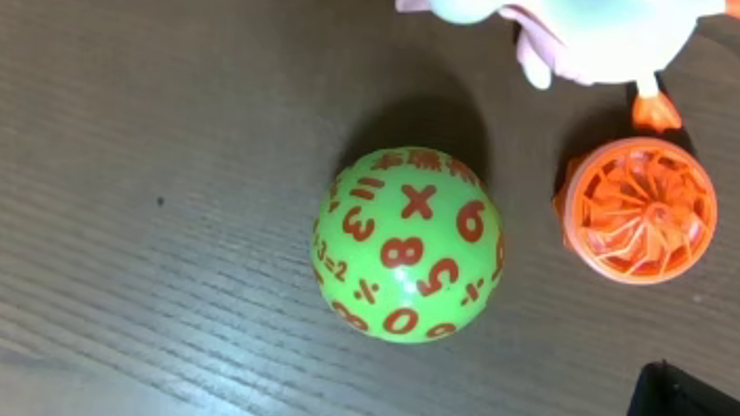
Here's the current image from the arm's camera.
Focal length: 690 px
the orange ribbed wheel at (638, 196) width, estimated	53 millimeters
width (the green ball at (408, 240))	61 millimeters
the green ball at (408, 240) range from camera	205 millimeters
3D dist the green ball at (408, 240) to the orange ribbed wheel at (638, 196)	92 millimeters
